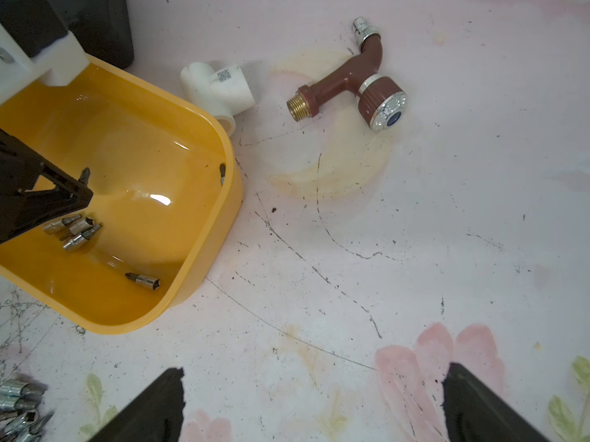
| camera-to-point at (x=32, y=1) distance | 16 cm |
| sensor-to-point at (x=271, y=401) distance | 23 cm |
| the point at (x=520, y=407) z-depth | 21 cm |
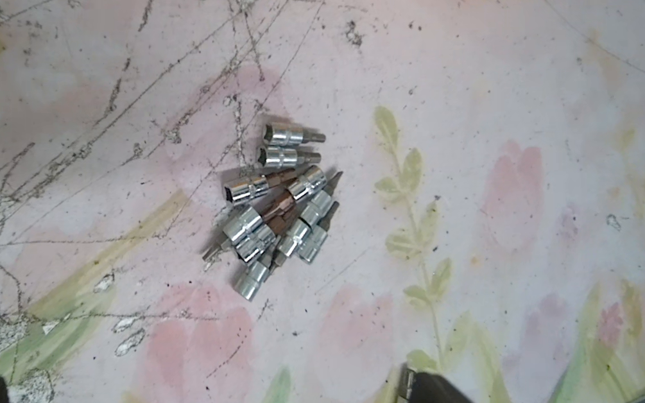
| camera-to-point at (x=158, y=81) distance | 18 cm |
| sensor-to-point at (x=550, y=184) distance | 34 cm |
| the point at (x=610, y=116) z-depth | 36 cm |
